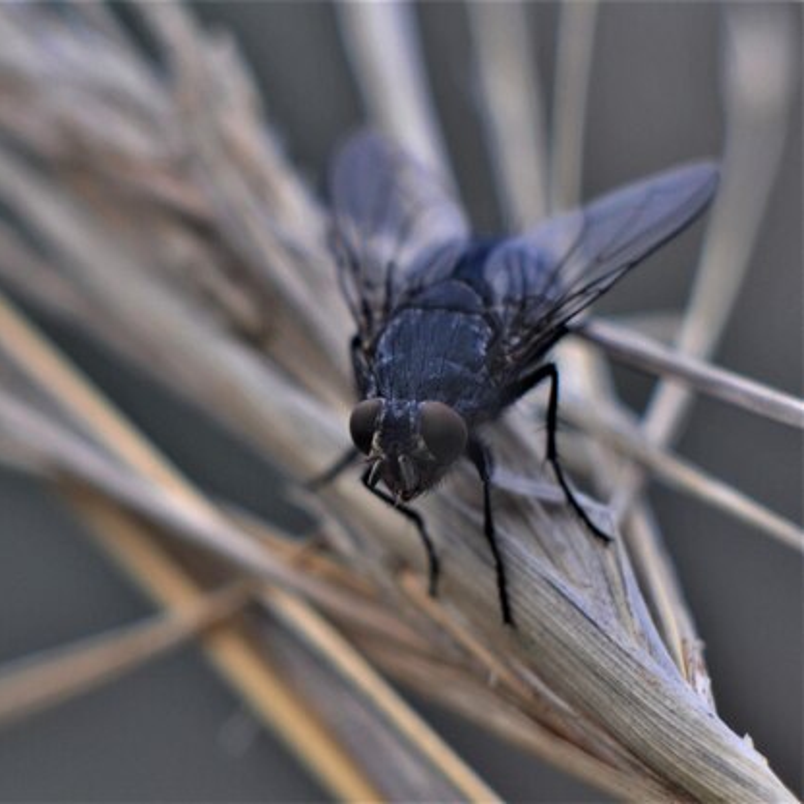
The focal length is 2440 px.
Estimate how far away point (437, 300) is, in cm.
6.7
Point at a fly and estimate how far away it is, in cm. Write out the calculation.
Location: (470, 314)
Endpoints: (331, 476), (702, 163)
Apparent span = √((702 − 331)² + (476 − 163)²) = 485 px
Actual span ≈ 1.4 cm
Distance = focal length × actual span ÷ apparent span = 2440 × 1.4 ÷ 485 = 7.0 cm
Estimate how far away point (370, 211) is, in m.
0.074
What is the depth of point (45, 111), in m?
0.073
